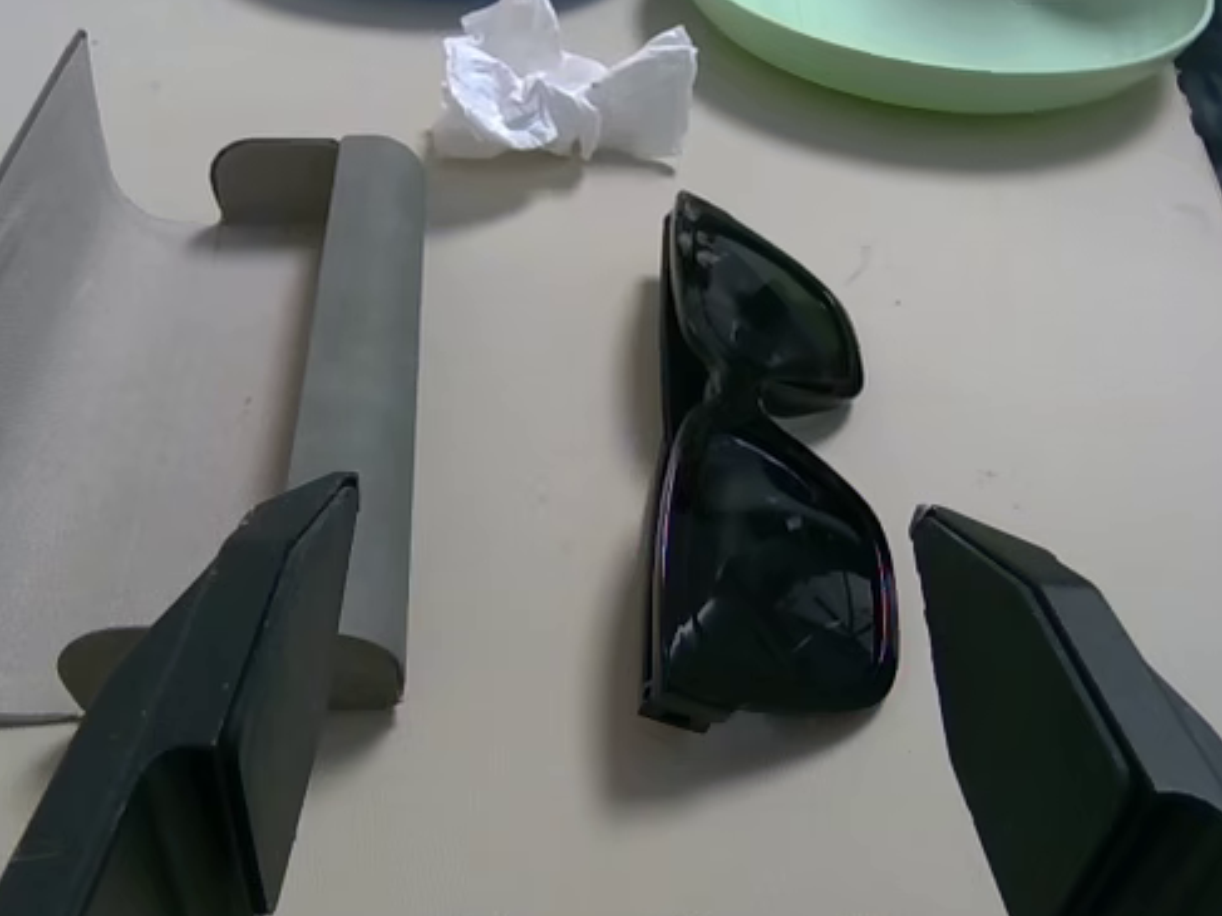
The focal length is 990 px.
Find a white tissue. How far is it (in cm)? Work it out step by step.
Position in the image: (518, 94)
Endpoints: (444, 48), (690, 83)
Size in the image = sqrt((690 - 444)^2 + (83 - 48)^2) = 248 px
Actual size ≈ 7.5 cm
Distance from the camera = focal length * actual size / size in the image = 990 * 7.5 / 248 = 29.9 cm
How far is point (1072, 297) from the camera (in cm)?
27.0
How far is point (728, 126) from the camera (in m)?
0.323
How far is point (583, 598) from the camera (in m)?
0.202
